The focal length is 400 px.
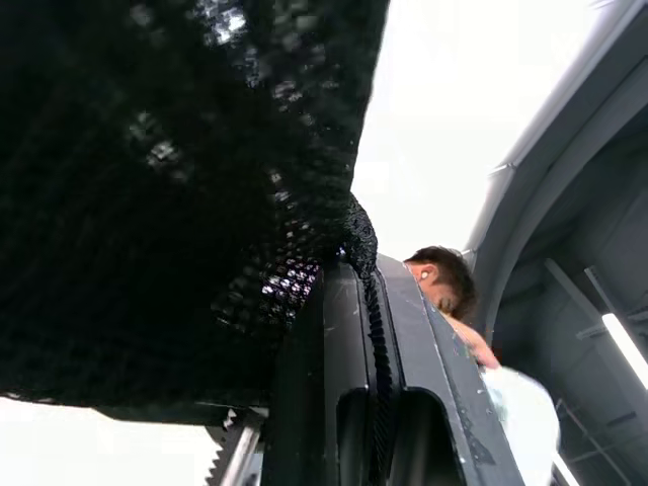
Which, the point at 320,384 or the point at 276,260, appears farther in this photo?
the point at 276,260

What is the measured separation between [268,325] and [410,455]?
4.9 centimetres

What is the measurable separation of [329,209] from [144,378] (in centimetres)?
5.4

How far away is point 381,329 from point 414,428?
0.052ft

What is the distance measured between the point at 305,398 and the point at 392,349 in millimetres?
16

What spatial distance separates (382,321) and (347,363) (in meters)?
0.011

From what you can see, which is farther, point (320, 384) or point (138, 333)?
point (138, 333)

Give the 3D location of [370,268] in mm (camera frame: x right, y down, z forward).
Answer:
(9, 5, 83)

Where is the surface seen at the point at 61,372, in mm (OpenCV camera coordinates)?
(-50, 24, 76)

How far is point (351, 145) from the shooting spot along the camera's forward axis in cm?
7.3

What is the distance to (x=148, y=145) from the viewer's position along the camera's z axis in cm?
7.2

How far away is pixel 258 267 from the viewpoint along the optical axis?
0.093 metres

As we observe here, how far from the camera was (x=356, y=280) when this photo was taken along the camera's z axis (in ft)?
0.257

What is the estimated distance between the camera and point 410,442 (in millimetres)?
61

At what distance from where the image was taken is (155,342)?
0.281 ft

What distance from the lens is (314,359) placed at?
0.063 metres

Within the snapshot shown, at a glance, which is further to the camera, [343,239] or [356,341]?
[343,239]

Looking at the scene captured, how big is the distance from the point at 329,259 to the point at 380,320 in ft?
0.081

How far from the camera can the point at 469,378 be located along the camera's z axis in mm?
65

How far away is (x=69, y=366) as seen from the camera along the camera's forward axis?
0.076m

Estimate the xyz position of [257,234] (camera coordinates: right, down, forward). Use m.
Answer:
(-0.014, -0.002, 0.086)
